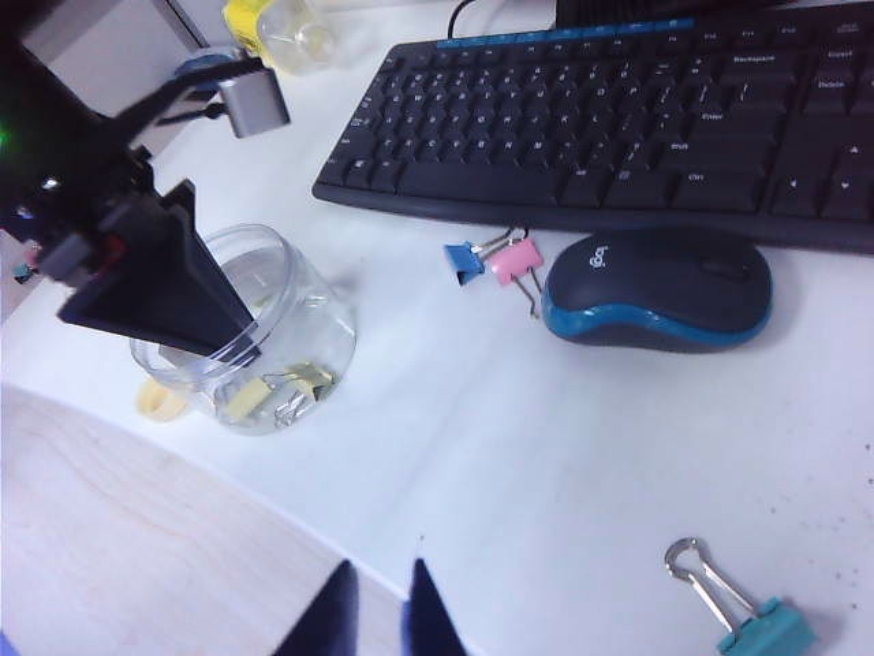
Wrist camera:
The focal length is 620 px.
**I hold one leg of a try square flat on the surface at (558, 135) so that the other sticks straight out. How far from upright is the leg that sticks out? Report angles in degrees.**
Approx. 6°.

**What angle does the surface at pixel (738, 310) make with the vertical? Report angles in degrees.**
Approx. 55°.

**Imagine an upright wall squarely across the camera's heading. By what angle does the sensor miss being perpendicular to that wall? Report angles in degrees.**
Approx. 44°.

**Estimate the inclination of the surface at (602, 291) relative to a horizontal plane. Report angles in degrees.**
Approx. 27°.

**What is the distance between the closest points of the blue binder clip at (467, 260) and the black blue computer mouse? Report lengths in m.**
Approx. 0.06 m.

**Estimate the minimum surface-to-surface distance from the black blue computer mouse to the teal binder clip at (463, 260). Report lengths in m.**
Approx. 0.06 m.

